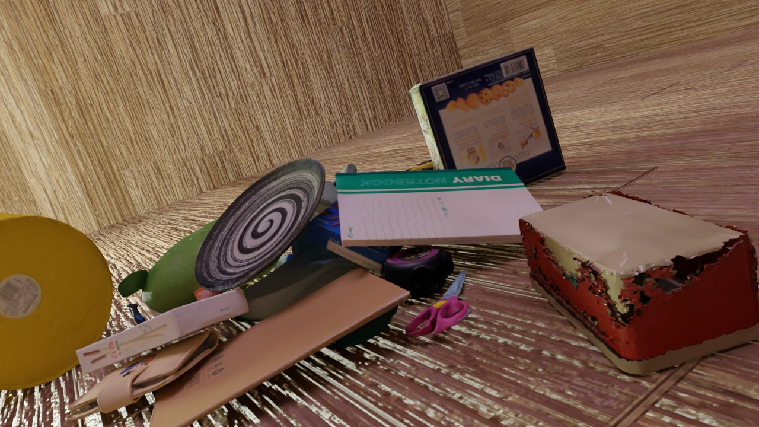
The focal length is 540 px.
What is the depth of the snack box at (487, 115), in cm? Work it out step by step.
Endpoints: (427, 146), (549, 107)
Real size ≈ 18.0 cm
Size in the image = √((549 − 427)² + (146 − 107)²) = 128 px
Distance = focal length × real size ÷ size in the image = 540 × 18.0 ÷ 128 = 75.9 cm
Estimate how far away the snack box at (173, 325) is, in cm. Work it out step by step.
Endpoints: (78, 361), (246, 298)
Real size ≈ 17.1 cm
Size in the image = √((246 − 78)² + (361 − 298)²) = 179 px
Distance = focal length × real size ÷ size in the image = 540 × 17.1 ÷ 179 = 51.6 cm
